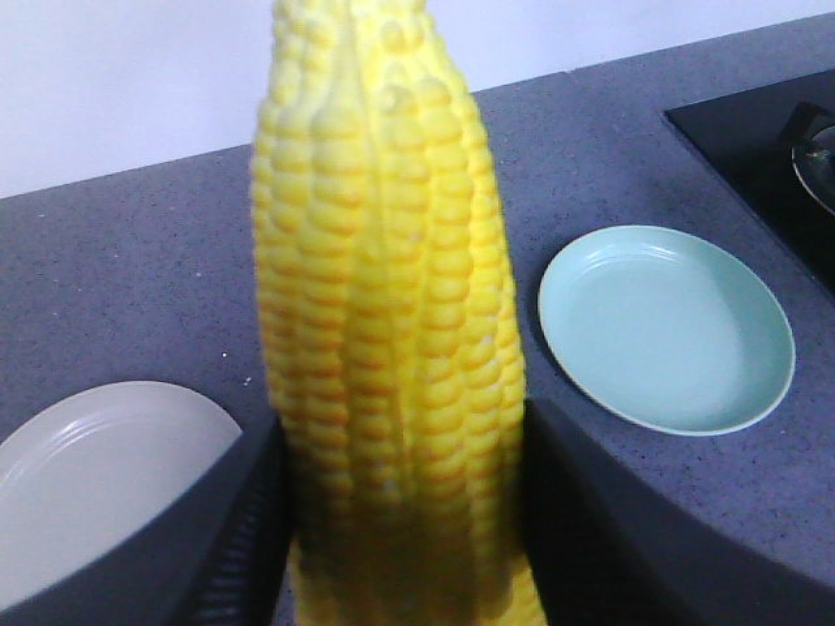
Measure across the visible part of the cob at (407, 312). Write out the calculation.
Physical size ≈ 4.0 cm
Opposite edges: (261, 328), (513, 301)
Size in pixels = √((513 - 261)² + (328 - 301)²) = 253 px
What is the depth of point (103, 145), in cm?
56.7
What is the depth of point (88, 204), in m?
0.568
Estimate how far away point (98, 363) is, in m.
0.476
